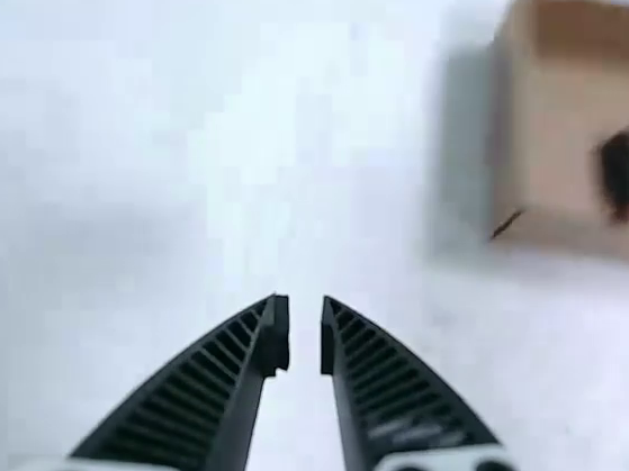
- From the camera, how far is the box at pixel (584, 115)? A rough figure will do. Answer in a sentence.
- I'd say 319 mm.
- I need to know if point (25, 225) is closer than 200 mm to the camera. Write 1 for yes and 0 for no.
- 0
- What is the depth value of point (160, 160)? A rough figure will do. Answer in a sentence.
- I'd estimate 306 mm.
- 400 mm: is point (287, 217) farther than that from the camera? Write 1 for yes and 0 for no.
- 0
- For this image, determine the depth of point (440, 232). A rough figure will do. Answer in a sentence.
- The camera is 287 mm from point (440, 232).
- Camera distance of point (628, 201)? A rough figure will do. Tell me briefly.
- Depth: 286 mm.
- Guess how far point (604, 16) is from the lens. A rough figure will do. Tell me briefly.
- Close to 313 mm.
